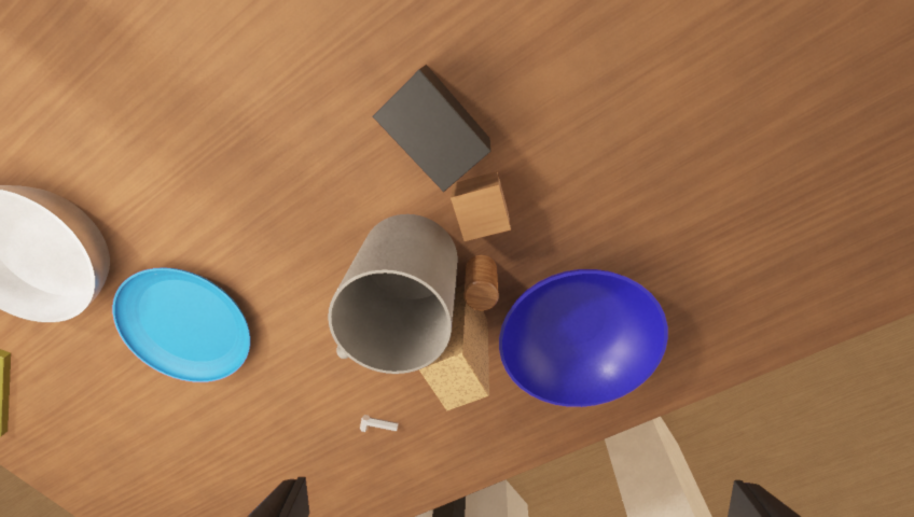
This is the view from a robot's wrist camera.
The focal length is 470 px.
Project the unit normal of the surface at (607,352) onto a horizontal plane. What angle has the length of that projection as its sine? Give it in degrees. approximately 38 deg
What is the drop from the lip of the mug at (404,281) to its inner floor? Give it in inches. approximately 4.2 inches
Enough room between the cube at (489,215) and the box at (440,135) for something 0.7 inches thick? no
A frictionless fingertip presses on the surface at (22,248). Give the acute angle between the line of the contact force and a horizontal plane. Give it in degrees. approximately 90 deg
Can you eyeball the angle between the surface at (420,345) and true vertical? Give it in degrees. approximately 0 deg
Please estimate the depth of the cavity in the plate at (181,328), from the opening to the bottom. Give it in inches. approximately 0.4 inches
